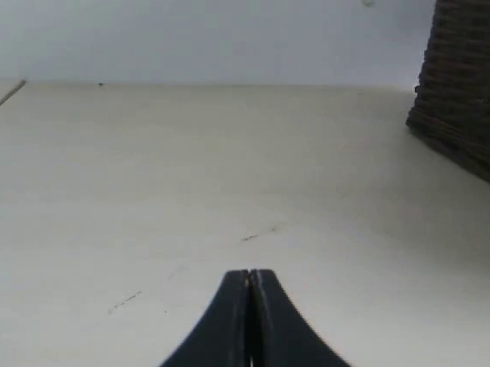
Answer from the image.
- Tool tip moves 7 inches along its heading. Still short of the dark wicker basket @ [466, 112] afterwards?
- Yep.
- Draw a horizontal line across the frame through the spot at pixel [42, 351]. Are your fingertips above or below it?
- Above.
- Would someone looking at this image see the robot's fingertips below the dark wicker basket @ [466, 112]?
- Yep.
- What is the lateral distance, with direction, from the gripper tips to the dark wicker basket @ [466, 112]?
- Right by 23.3 centimeters.
